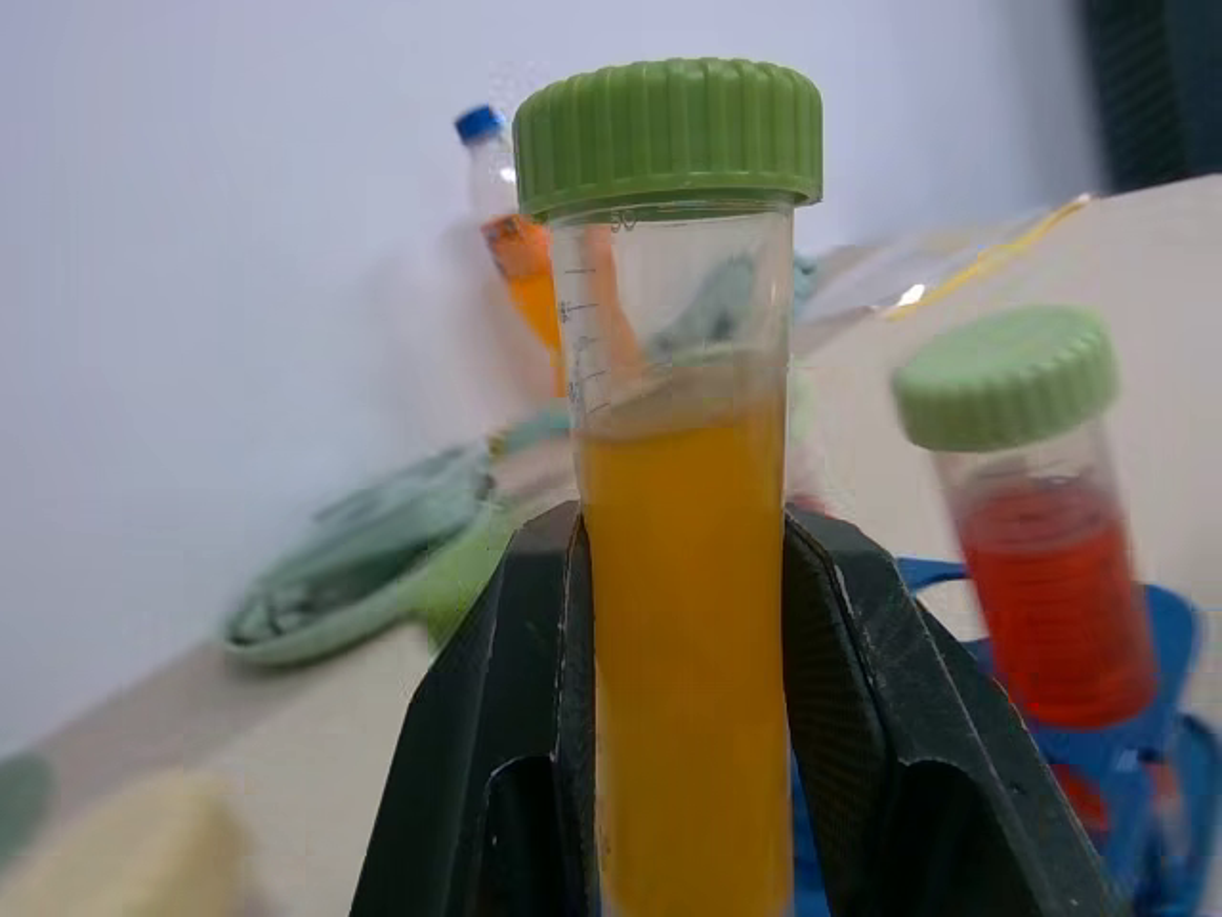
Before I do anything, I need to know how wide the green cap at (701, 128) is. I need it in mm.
12 mm
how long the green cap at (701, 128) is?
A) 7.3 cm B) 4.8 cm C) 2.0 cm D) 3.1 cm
D)
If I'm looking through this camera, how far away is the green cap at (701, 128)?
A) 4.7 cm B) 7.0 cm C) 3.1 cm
B)
